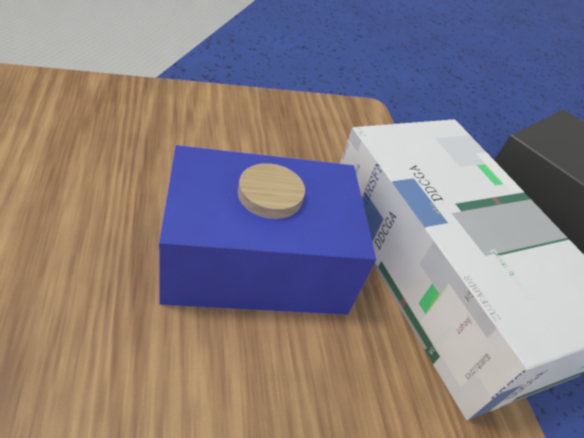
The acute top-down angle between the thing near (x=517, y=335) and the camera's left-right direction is 68°.
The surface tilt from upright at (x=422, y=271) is 0°.
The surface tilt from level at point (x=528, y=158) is 90°.
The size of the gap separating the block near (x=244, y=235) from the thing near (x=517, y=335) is 1 centimeter.
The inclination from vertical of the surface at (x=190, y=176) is 90°.
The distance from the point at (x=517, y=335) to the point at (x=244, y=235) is 14 centimeters.
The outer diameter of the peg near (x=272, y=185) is 4 centimeters.
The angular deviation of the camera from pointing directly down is 45°.
